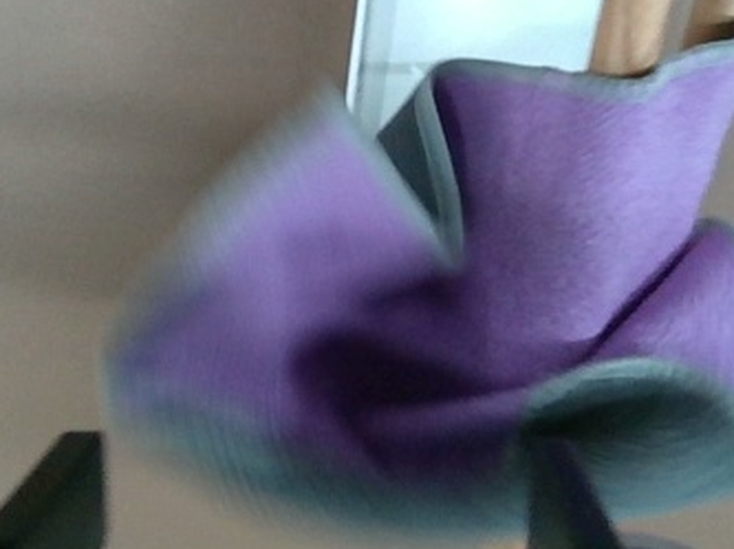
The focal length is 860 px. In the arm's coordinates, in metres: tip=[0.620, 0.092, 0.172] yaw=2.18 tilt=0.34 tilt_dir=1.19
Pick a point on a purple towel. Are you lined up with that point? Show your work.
Purple towel: pixel (378, 309)
Where the gripper would land: (312, 461)
Offset right in the image ≈ 0.020 m
Offset up in the image ≈ 0.014 m
Image right, in the arm's axes = (cos(yaw), sin(yaw)) = (cos(2.18), sin(2.18)) = (-0.572, 0.820)
Image up, in the arm's axes = (-sin(yaw), cos(yaw)) = (-0.820, -0.572)
Move = offset right · image right + offset up · image up = 0.020 · (-0.572, 0.820) + 0.014 · (-0.820, -0.572) = (-0.023, 0.008) m
New position = tip + move = (0.620, 0.092) + (-0.023, 0.008) = (0.597, 0.100) m
Length of the move = √((-0.023)² + 0.008²) = 0.024 m
Lined up (within 0.02 m)? 0.024 ≥ 0.02, so no
